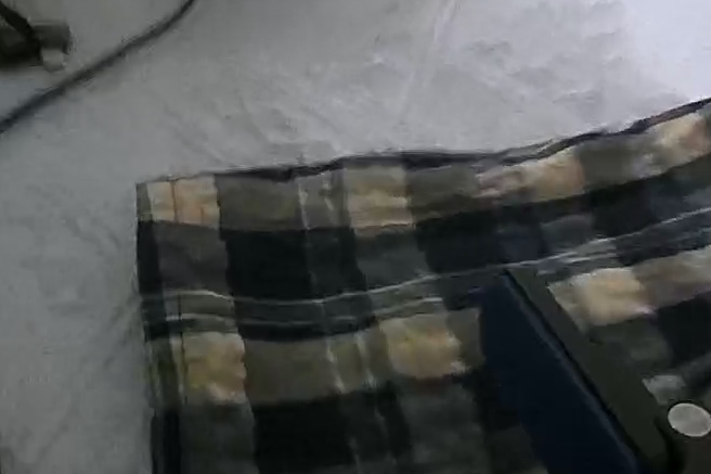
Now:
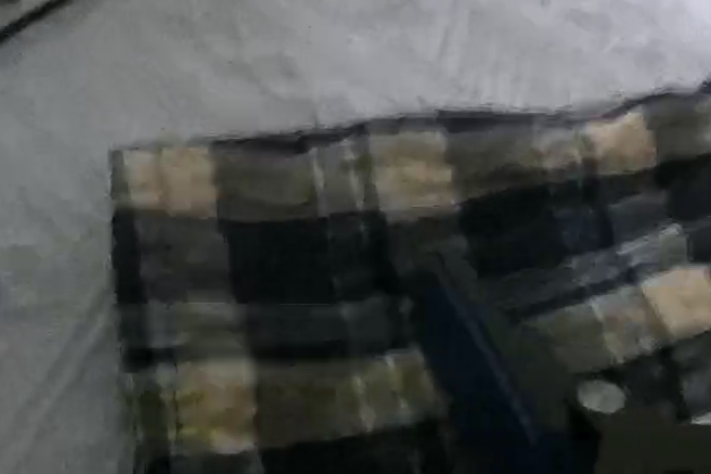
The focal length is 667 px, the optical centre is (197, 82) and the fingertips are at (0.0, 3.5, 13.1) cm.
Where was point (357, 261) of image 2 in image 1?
[331, 265]
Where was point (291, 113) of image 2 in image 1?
[283, 155]
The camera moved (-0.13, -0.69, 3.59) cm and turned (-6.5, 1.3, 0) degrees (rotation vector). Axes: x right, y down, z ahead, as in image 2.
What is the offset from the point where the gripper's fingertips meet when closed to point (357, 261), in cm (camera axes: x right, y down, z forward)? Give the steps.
Match in image 1: (331, 265)
Lens distortion: small
Corrected for the turn = (331, 265) rotated by (6.5, -1.3, 0) degrees = (312, 185)
Disparity in y = 185 − 261 = -76 px
Pixels from centre = 185 − 82 = 103 px
Depth = (focal length × move down − pixels from centre × move ahead) ÷ disparity = (667 × (-0.69) − 103 × 3.59) ÷ (-76) = (-460.23 − 369.77) ÷ (-76) = -830 ÷ (-76) = 10.9 cm
Right of the camera ≈ 2.7 cm
Down from the camera ≈ 3.1 cm
Offset = (right, down, depth) − fingertips = (2.7, 3.1, 10.9) − (0.0, 3.5, 13.1) = (2.7, -0.4, -2.2) cm
Between the fingers? maybe
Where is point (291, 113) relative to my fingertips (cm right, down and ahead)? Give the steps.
Match in image 1: (283, 155)
Lens distortion: small
Corrected for the turn = (283, 155) rotated by (6.5, -1.3, 0) degrees = (267, 79)
Disparity in y = 79 − 113 = -34 px
Pixels from centre = 79 − 82 = -3 px
Depth = (focal length × move down − pixels from centre × move ahead) ÷ disparity = (667 × (-0.69) − (-3) × 3.59) ÷ (-34) = (-460.23 − (-10.77)) ÷ (-34) = -449.46 ÷ (-34) = 13.2 cm
Right of the camera = (x − centre x) × depth ÷ focal length = (291 − 197) × 13.2 ÷ 667 = 1.9 cm
Down from the camera = (y − centre y) × depth ÷ focal length = (113 − 82) × 13.2 ÷ 667 = 0.6 cm
Offset = (right, down, depth) − fingertips = (1.9, 0.6, 13.2) − (0.0, 3.5, 13.1) = (1.9, -2.9, 0.1) cm
Between the fingers? no
